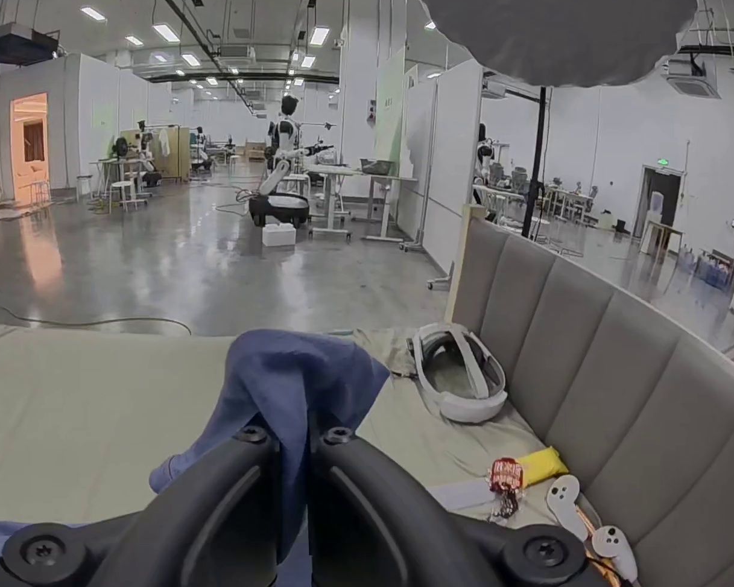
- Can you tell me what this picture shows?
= A black gripper holds a piece of blue fabric over a bed with a white VR headset and controllers on it, in a large, brightly lit hall where other robots stand among tables.
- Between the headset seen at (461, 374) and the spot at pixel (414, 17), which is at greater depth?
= spot at pixel (414, 17)
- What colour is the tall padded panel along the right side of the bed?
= The padded panel is grey.
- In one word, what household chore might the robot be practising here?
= Laundry
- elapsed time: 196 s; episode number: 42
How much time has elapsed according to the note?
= The elapsed time is 196 s.
